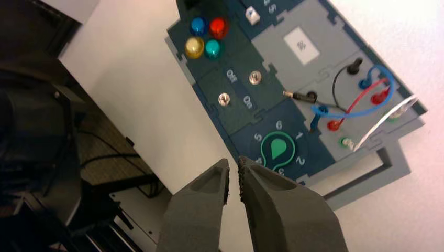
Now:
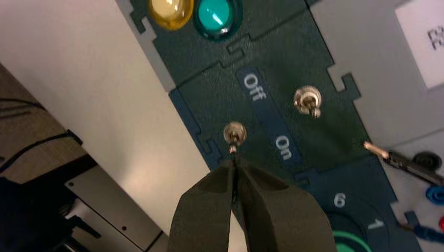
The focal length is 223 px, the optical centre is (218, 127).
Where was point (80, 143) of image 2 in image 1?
[132, 144]
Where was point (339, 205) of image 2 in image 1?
[279, 127]
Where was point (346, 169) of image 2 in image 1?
[278, 107]
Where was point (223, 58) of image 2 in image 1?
[217, 65]
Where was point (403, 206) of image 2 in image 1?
[308, 121]
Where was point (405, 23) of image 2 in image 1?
[288, 41]
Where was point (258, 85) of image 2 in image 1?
[233, 74]
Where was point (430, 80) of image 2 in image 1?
[304, 61]
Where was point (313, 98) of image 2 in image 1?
[257, 75]
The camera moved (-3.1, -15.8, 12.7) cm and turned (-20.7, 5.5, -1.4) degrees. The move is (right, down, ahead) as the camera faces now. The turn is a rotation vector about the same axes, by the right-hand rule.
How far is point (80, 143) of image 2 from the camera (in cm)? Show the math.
Match in image 1: (132, 144)
Lens distortion: small
With the camera's turn undone = (132, 144) rotated by (20.7, -5.5, 1.4) degrees = (103, 58)
Shift in y = 58 - 143 = -85 px
Pixels from centre = 58 - 127 = -69 px
Depth = (focal length * move down - pixels from centre * move ahead) / shift = (223 * (-15.8) - (-69) * 12.7) / (-85) = (-3523.4 - (-876.3)) / (-85) = -2647.1 / (-85) = 31.1 cm
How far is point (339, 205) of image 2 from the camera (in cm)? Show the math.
Match in image 1: (279, 127)
Lens distortion: small
With the camera's turn undone = (279, 127) rotated by (20.7, -5.5, 1.4) degrees = (261, 45)
Shift in y = 45 - 205 = -160 px
Pixels from centre = 45 - 127 = -82 px
Depth = (focal length * move down - pixels from centre * move ahead) / shift = (223 * (-15.8) - (-82) * 12.7) / (-160) = (-3523.4 - (-1041.4)) / (-160) = -2482 / (-160) = 15.5 cm
